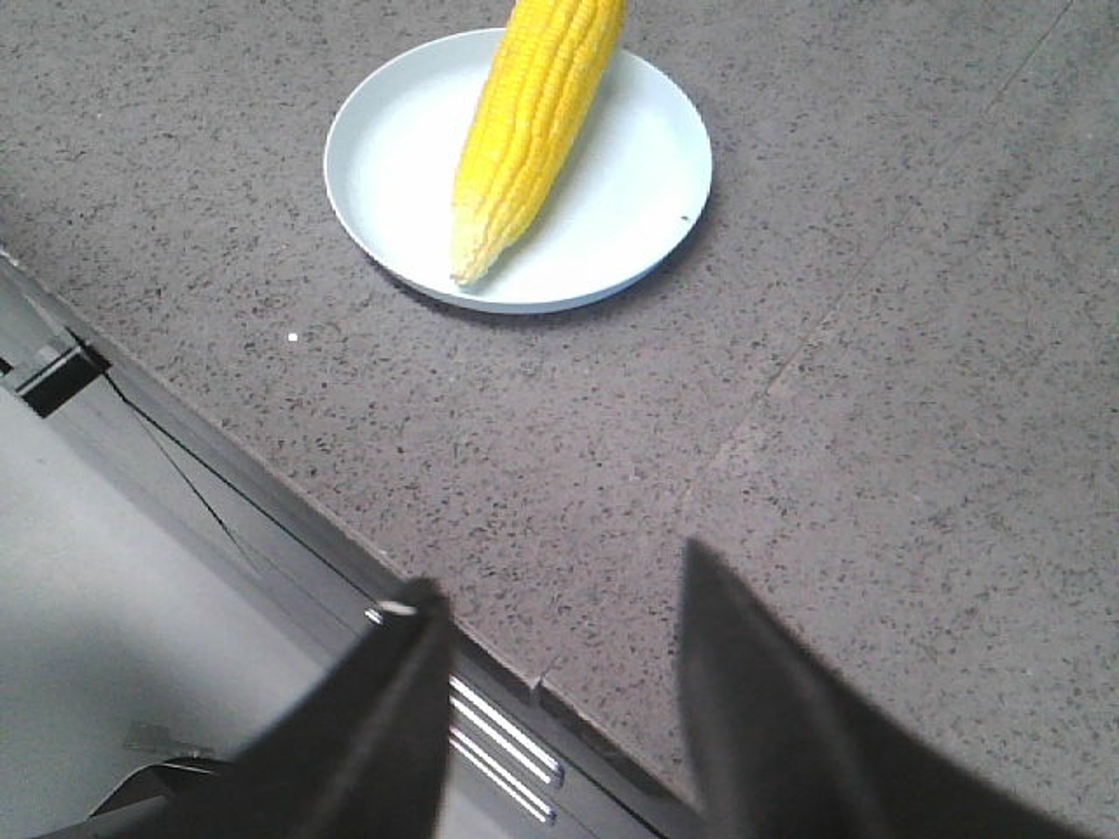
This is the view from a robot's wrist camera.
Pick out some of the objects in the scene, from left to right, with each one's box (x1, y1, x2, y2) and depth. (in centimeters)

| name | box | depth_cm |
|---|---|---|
| white plate | [323, 30, 712, 313] | 42.7 |
| yellow corn cob | [451, 0, 626, 287] | 39.3 |

